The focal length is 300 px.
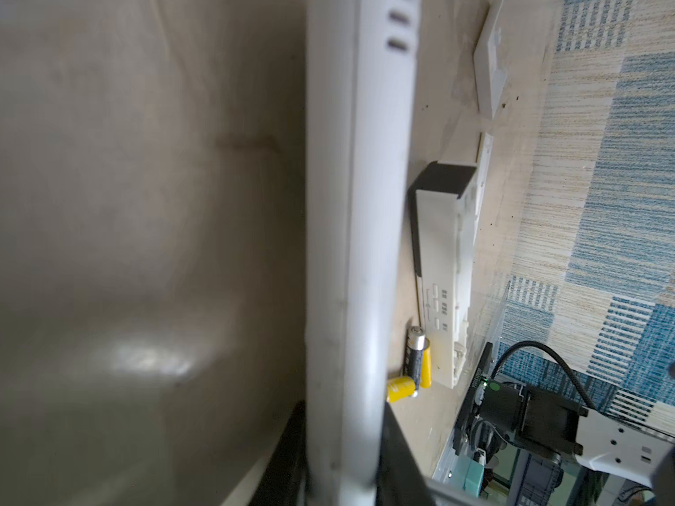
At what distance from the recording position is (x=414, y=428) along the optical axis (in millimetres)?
235

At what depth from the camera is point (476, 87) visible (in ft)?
0.608

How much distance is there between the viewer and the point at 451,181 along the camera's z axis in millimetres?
131

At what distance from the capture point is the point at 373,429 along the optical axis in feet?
0.230

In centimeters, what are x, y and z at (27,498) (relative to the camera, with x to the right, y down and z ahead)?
(-4.8, 3.5, 4.7)

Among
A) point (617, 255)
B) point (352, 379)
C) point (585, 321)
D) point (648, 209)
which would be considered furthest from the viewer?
point (585, 321)

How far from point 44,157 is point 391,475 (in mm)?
81

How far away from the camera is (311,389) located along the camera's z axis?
6.8 centimetres

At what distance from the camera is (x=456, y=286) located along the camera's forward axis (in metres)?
0.151

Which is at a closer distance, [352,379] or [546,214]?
[352,379]

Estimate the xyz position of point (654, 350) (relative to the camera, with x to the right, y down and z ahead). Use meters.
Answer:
(0.640, 0.182, 0.595)

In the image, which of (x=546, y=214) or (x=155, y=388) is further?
(x=546, y=214)

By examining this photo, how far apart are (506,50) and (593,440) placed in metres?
0.445

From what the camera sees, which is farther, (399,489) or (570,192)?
(570,192)

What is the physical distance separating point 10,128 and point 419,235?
0.435ft

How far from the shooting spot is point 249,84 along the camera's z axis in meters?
0.061

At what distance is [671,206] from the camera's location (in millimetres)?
505

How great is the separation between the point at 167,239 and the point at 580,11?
72.4 cm

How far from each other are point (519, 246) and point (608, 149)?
0.756ft

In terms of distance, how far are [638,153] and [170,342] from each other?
28.96 inches

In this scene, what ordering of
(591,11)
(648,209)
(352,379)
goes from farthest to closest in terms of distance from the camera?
(648,209) → (591,11) → (352,379)

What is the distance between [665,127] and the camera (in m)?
0.478

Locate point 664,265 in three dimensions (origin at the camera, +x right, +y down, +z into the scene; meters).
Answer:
(0.600, 0.022, 0.539)
